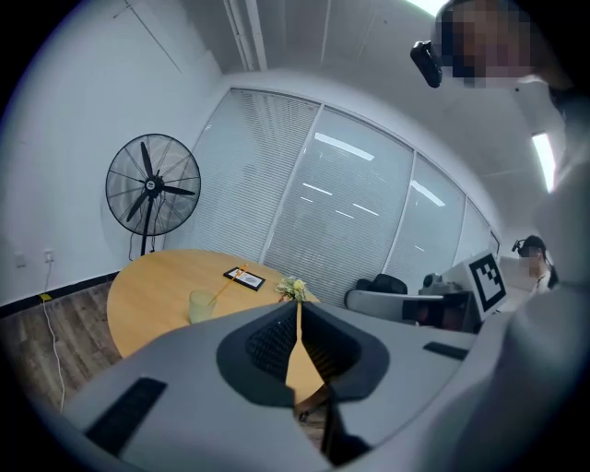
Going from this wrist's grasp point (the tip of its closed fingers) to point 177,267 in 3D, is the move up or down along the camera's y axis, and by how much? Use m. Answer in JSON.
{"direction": "down", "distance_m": 0.107}

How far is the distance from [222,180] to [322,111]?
3.893ft

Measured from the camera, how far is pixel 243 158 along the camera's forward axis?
112.8 cm

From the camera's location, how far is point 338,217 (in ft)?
3.77

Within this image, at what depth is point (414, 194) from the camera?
1.14 metres

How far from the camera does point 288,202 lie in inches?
45.11

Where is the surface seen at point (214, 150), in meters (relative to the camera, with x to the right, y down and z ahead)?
(-0.802, -0.812, 1.117)

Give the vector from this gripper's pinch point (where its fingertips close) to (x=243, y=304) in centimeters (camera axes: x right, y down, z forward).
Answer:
(-22.6, 23.8, 40.7)

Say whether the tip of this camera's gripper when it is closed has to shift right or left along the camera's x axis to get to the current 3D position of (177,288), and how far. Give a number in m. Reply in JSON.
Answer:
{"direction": "left", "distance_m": 0.458}

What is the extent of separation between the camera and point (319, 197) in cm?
114.4

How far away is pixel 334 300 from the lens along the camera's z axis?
117.5cm

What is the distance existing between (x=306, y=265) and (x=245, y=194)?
81.4cm

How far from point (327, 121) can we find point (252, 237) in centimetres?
131.6

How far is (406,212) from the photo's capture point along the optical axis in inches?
44.98

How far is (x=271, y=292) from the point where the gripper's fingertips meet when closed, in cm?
66.3

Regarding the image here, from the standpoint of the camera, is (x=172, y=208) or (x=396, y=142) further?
(x=396, y=142)

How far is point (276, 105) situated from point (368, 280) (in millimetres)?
1922

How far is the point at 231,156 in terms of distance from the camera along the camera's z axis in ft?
3.69

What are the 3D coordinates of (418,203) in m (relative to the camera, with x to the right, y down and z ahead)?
(1.238, -0.315, 1.141)

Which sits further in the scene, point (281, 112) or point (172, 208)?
point (281, 112)

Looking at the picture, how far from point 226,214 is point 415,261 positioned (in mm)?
1895

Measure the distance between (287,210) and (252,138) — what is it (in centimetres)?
77.5

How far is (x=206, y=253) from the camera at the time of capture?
849 millimetres

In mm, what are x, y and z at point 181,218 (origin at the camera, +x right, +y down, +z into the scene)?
(-946, -124, 943)
